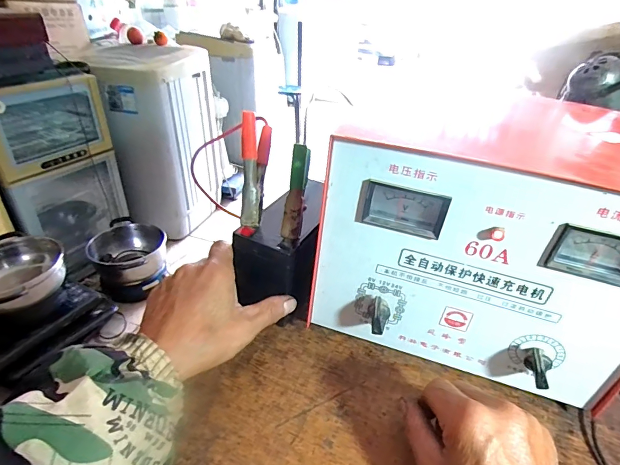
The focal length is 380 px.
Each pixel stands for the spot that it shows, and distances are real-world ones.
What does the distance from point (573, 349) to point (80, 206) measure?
1501 millimetres

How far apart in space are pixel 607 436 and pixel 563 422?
3.3 cm

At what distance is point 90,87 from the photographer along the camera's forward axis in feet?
4.107

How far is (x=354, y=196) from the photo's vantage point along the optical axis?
0.298m

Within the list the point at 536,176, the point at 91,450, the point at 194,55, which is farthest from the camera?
the point at 194,55

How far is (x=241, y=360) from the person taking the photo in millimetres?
362

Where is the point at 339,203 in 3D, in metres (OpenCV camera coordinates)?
(0.024, -0.023, 0.305)

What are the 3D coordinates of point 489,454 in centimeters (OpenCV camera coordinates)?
(10.9, 13.4, 23.2)

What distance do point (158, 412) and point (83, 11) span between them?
1780 millimetres

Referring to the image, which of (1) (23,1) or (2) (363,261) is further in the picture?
(1) (23,1)

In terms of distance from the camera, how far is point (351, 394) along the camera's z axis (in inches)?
13.49

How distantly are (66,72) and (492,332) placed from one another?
1.354m

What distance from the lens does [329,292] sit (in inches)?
14.28

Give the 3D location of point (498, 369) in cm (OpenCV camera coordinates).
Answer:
(16.8, 12.2, 34.3)

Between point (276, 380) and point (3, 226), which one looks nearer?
point (276, 380)

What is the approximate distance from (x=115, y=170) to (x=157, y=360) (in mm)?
1373

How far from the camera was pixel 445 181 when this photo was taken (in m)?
0.269

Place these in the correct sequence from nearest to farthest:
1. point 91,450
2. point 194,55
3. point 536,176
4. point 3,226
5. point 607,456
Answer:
point 91,450 < point 536,176 < point 607,456 < point 3,226 < point 194,55

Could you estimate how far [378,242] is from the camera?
31.6cm

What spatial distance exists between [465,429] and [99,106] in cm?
145.6

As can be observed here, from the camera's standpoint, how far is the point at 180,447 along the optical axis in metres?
0.294

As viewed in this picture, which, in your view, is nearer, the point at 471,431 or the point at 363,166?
the point at 471,431

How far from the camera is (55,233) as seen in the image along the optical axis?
134.3 centimetres
